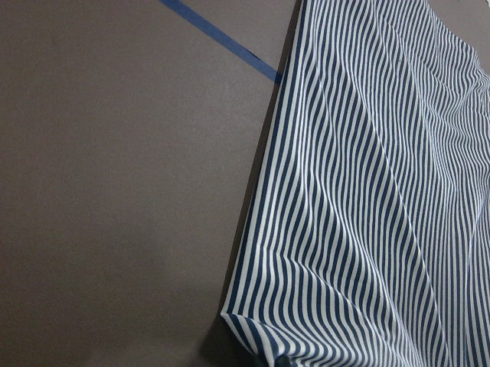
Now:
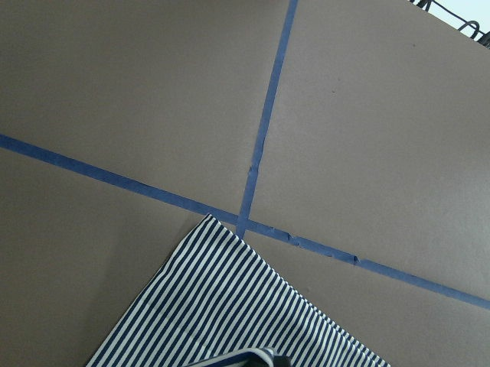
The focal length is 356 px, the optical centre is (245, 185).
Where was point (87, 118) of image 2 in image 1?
out of view
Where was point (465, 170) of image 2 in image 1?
out of view
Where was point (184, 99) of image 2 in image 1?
out of view
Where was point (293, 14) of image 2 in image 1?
out of view
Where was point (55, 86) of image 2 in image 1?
out of view
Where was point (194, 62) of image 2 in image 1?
out of view
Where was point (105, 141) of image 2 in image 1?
out of view
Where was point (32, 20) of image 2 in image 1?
out of view
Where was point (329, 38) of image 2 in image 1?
out of view
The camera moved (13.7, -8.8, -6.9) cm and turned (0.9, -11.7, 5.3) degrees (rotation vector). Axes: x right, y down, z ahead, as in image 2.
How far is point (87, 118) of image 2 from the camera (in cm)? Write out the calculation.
In image 1: out of view, so can't triangulate
Estimated depth ≈ 31.0 cm
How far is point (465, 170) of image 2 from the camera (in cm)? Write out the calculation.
In image 1: out of view, so can't triangulate
Estimated depth ≈ 46.7 cm
